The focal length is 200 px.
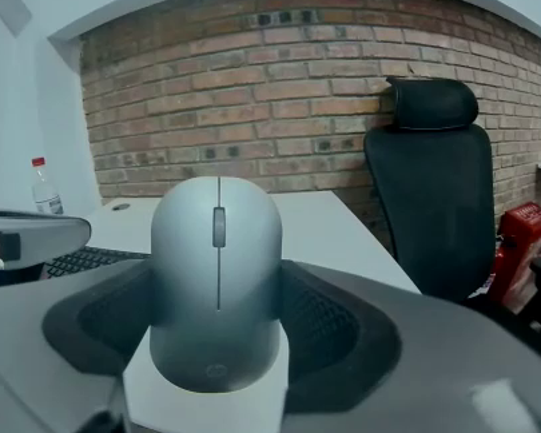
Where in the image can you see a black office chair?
[428, 183]

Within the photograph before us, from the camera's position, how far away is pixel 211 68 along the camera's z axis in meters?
0.490

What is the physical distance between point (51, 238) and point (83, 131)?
0.773m

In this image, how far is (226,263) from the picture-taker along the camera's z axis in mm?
82

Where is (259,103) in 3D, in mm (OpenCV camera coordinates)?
(-20, -337, 550)

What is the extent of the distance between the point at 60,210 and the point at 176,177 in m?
0.379

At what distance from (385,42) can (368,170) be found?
42.6 cm

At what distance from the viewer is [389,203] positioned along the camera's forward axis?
0.502 meters

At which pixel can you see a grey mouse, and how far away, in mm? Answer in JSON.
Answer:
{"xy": [215, 258], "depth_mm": 81}

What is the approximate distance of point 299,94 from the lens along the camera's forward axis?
54.7 cm

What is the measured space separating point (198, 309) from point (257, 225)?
0.143 feet

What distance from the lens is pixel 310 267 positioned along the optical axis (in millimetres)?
89

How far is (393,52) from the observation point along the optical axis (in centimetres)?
50.4

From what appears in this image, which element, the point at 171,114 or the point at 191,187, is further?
the point at 171,114

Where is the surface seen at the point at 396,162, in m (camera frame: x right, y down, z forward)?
(0.331, -0.123, 0.498)

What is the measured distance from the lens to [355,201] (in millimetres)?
704

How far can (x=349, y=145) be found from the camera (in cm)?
62.3

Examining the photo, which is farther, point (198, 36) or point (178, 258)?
point (198, 36)

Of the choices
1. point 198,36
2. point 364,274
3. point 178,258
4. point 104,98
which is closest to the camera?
point 178,258
